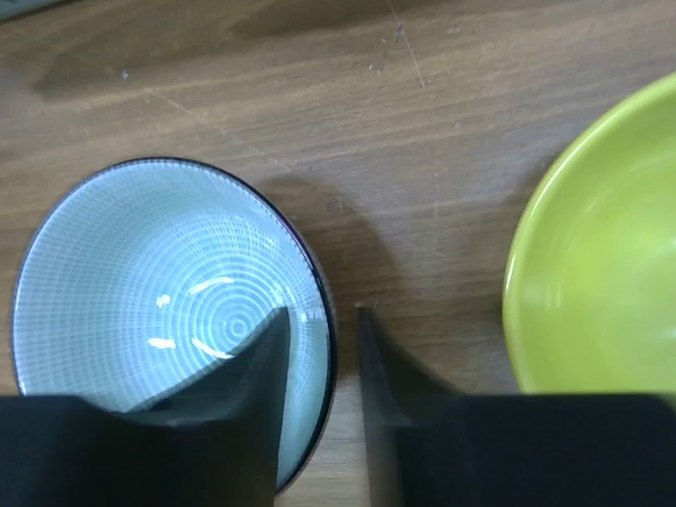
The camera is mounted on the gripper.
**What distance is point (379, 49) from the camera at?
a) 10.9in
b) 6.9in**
b)

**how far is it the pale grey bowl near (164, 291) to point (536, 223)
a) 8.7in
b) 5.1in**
b)

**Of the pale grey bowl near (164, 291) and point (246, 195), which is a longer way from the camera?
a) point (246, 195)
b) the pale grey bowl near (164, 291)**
b)

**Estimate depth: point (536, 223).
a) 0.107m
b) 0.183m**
a)

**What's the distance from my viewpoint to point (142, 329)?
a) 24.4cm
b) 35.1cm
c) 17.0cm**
c)

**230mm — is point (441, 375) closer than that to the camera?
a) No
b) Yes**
b)

